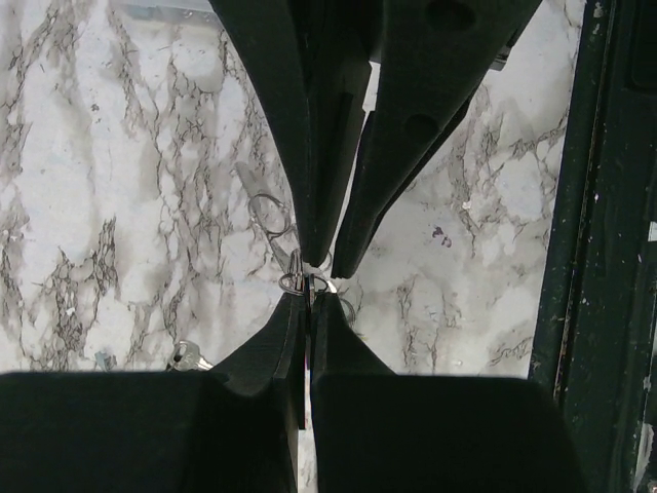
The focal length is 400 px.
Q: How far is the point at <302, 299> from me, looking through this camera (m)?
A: roughly 0.131 metres
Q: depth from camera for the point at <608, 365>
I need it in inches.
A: roughly 13.0 inches
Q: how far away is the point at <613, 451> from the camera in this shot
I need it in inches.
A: roughly 12.7 inches
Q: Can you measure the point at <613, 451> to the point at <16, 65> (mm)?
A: roughly 624 millimetres
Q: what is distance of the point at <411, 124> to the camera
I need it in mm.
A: roughly 92 millimetres
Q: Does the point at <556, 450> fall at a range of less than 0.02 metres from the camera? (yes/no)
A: no
